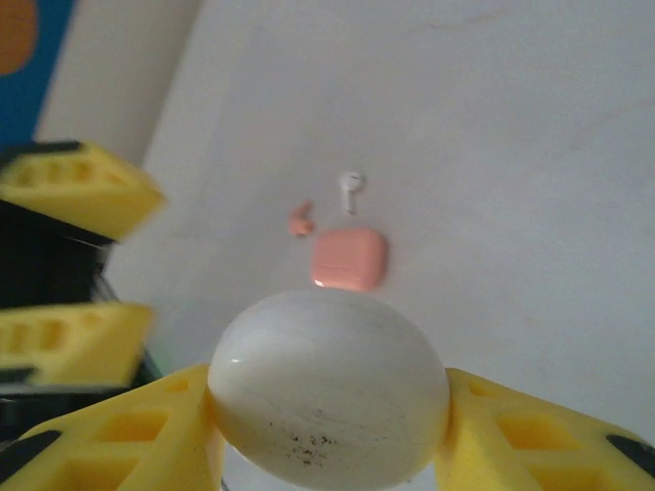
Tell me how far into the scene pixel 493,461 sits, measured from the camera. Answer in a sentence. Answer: The camera sees pixel 493,461 at a depth of 5.9 cm.
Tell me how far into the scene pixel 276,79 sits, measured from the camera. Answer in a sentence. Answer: The camera sees pixel 276,79 at a depth of 41.4 cm.
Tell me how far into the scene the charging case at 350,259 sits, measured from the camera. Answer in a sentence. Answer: The camera sees the charging case at 350,259 at a depth of 28.1 cm.
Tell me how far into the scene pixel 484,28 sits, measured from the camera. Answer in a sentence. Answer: The camera sees pixel 484,28 at a depth of 26.4 cm.
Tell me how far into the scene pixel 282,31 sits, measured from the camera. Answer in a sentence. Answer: The camera sees pixel 282,31 at a depth of 42.3 cm.
